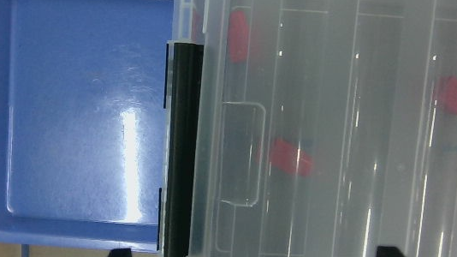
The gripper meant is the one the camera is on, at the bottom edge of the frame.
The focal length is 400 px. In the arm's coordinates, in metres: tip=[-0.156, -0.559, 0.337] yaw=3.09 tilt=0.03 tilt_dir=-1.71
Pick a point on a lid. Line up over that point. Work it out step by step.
Lid: pixel (74, 36)
Spot straight below the gripper: (235, 135)
Error right in the picture ~ -0.196 m
Error up in the picture ~ 0.125 m
Picture right, in the arm's axes = (cos(yaw), sin(yaw)) = (cos(3.09), sin(3.09)) = (-0.999, 0.052)
Picture up, in the arm's axes = (-sin(yaw), cos(yaw)) = (-0.052, -0.999)
Move = error right * picture right + error up * picture up = -0.196 * (-0.999, 0.052) + 0.125 * (-0.052, -0.999) = (0.189, -0.135) m
New position = tip + move = (-0.156, -0.559) + (0.189, -0.135) = (0.033, -0.694) m
Distance to move = sqrt(0.189**2 + (-0.135)**2) = 0.232 m
Lined up to begin with (within 0.02 m)? 0.232 >= 0.02, so no
